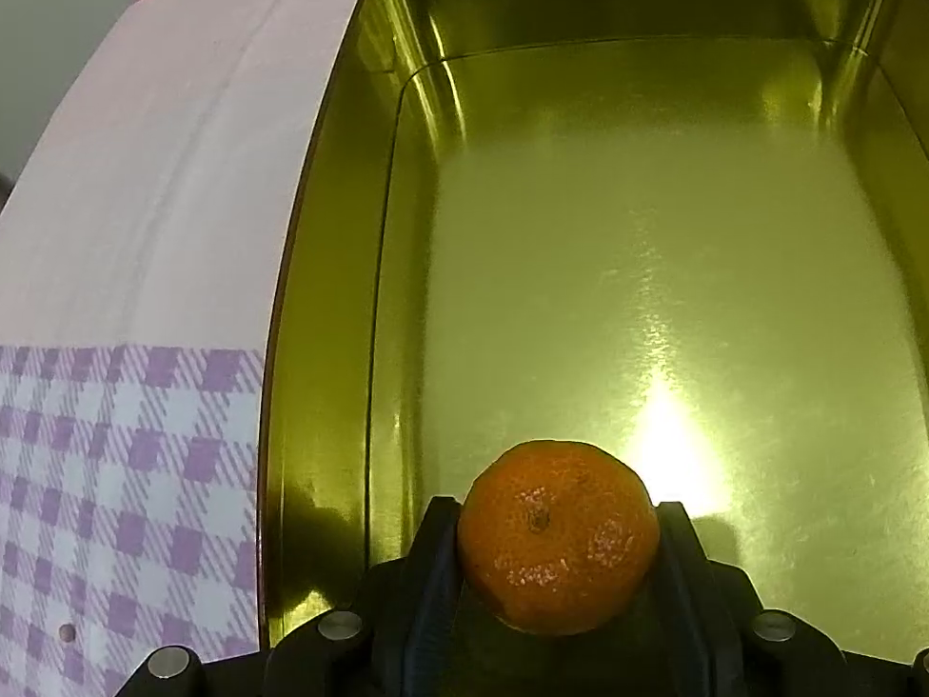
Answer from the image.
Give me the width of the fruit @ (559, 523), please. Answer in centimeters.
About 4 cm, judging by the image.
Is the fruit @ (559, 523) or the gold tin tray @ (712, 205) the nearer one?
The fruit, by the look of it.
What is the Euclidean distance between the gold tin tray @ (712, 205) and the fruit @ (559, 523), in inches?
Straight line: 4 in.
